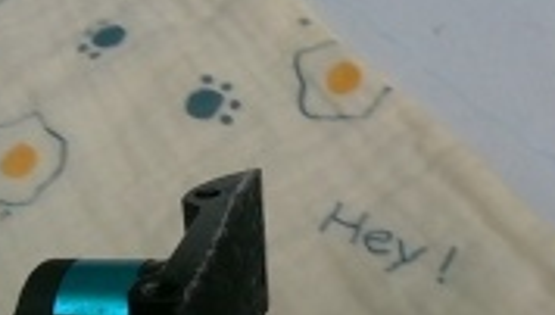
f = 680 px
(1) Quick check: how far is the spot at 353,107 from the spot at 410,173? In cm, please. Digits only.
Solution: 2.7
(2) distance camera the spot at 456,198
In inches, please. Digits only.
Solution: 6.4
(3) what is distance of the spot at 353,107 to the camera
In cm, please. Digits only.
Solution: 18.6
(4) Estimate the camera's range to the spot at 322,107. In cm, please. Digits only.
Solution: 18.8
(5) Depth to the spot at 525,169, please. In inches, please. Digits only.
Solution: 6.5
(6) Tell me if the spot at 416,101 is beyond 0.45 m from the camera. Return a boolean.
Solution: false
